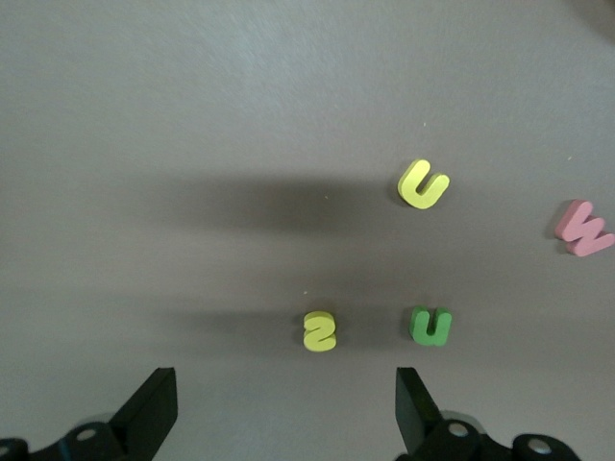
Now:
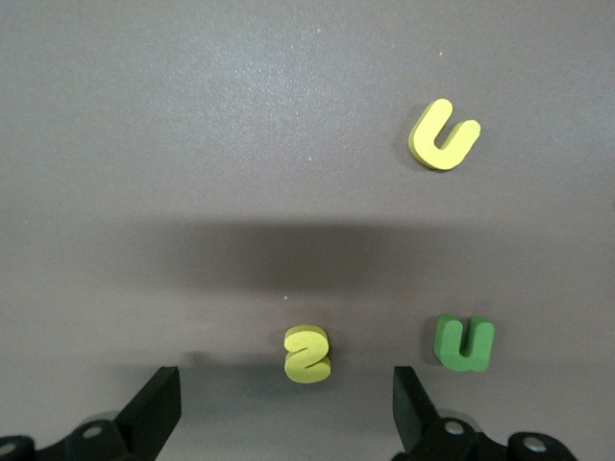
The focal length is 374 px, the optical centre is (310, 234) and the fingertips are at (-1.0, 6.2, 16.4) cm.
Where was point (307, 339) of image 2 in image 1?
[320, 322]
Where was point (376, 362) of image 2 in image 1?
[368, 337]
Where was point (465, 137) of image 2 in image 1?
[438, 187]
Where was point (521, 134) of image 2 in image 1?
[478, 185]
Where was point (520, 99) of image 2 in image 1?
[479, 160]
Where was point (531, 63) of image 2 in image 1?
[489, 135]
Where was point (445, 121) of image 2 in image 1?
[424, 175]
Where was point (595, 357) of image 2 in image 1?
[523, 337]
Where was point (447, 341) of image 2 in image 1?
[418, 324]
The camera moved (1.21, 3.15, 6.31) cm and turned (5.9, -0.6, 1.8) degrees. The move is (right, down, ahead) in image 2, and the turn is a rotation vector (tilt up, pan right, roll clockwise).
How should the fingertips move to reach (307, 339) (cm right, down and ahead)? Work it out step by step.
Match in image 1: (320, 322)
Lens distortion: small
Without the rotation = (320, 322) rotated by (-5.9, 0.6, -1.8) degrees = (328, 363)
Parallax in y = 363 − 339 = 24 px
Pixels from centre = 363 − 234 = 129 px
Depth = (focal length × move down − pixels from centre × move ahead) / parallax = (374 × 3.15 − 129 × 6.31) / 24 = (1178.1 − 813.99) / 24 = 364.11 / 24 = 15.2 cm
Right of the camera = (x − centre x) × depth / focal length = (307 − 310) × 15.2 / 374 = -0.1 cm
Down from the camera = (y − centre y) × depth / focal length = (339 − 234) × 15.2 / 374 = 4.3 cm
From the fingertips = (right, down, depth) − fingertips = (-0.1, 4.3, 15.2) − (-1.0, 6.2, 16.4) = (0.9, -1.9, -1.2) cm
Between the fingers? no
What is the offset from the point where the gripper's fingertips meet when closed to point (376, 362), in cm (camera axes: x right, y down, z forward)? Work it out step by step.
Match in image 1: (368, 337)
Lens distortion: small
Without the rotation = (368, 337) rotated by (-5.9, 0.6, -1.8) degrees = (378, 378)
Parallax in y = 378 − 362 = 16 px
Pixels from centre = 378 − 234 = 144 px
Depth = (focal length × move down − pixels from centre × move ahead) / parallax = (374 × 3.15 − 144 × 6.31) / 16 = (1178.1 − 908.64) / 16 = 269.46 / 16 = 16.8 cm
Right of the camera = (x − centre x) × depth / focal length = (376 − 310) × 16.8 / 374 = 3.0 cm
Down from the camera = (y − centre y) × depth / focal length = (362 − 234) × 16.8 / 374 = 5.7 cm
From the fingertips = (right, down, depth) − fingertips = (3.0, 5.7, 16.8) − (-1.0, 6.2, 16.4) = (4.0, -0.5, 0.4) cm
Between the fingers? maybe
